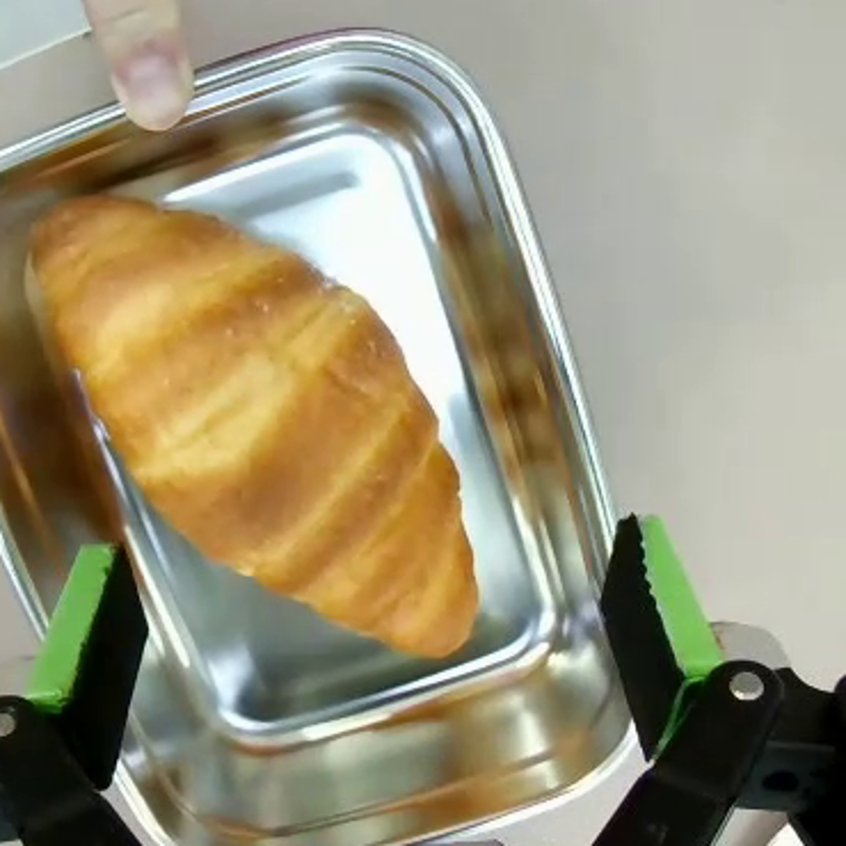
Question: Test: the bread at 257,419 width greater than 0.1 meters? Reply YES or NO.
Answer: NO

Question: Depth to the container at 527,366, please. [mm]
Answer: Roughly 184 millimeters.

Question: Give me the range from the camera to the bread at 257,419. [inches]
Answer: 6.9 inches.

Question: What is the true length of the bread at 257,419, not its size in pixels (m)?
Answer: I'd guess 0.136 meters.

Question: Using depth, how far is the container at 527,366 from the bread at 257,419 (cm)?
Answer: About 6.2 centimeters apart.

